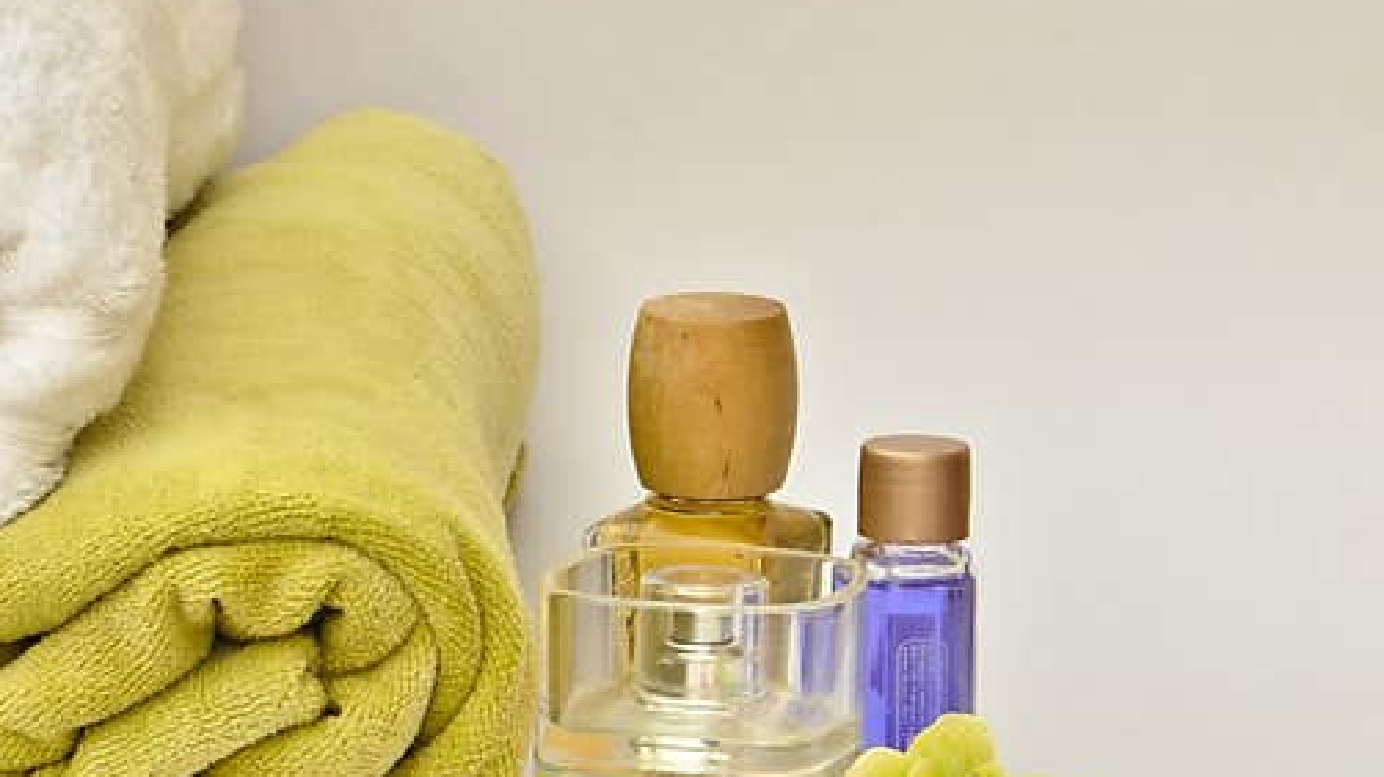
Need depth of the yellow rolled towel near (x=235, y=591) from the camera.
Approx. 3.5 ft
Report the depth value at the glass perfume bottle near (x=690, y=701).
Approx. 3.8 ft
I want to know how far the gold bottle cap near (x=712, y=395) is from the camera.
Approx. 3.9 ft
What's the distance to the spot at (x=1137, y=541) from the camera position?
Approx. 4.6 ft
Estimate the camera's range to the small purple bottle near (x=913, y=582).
Approx. 3.9 ft
